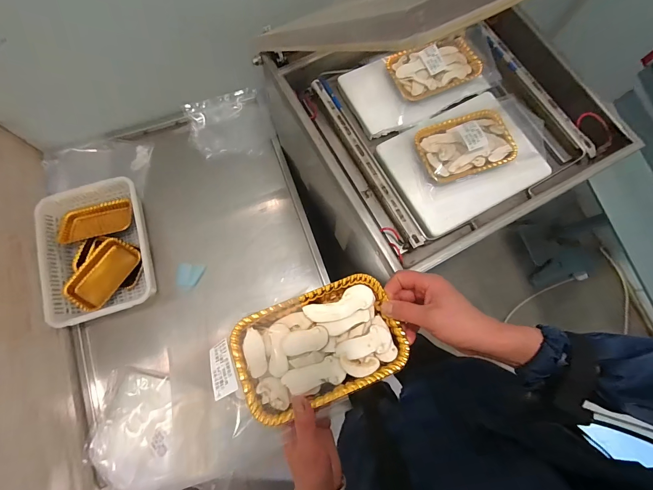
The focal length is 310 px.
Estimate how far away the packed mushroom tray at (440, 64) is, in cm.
65.0
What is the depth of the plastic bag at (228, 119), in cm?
96.2
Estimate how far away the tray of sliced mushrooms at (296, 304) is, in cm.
36.5
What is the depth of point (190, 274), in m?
0.859
